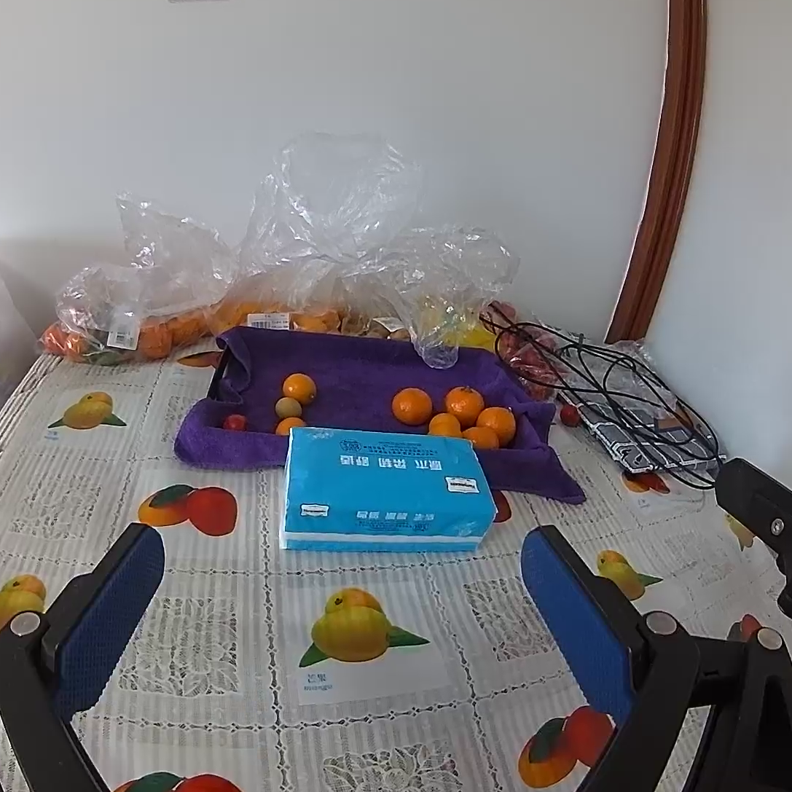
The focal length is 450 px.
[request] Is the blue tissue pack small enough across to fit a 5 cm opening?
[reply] No
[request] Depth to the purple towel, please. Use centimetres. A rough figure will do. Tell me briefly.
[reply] The purple towel is at a depth of 54 cm.
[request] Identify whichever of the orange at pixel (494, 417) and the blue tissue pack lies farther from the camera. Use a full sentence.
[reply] Of the orange at pixel (494, 417) and the blue tissue pack, the one with the larger depth is the orange.
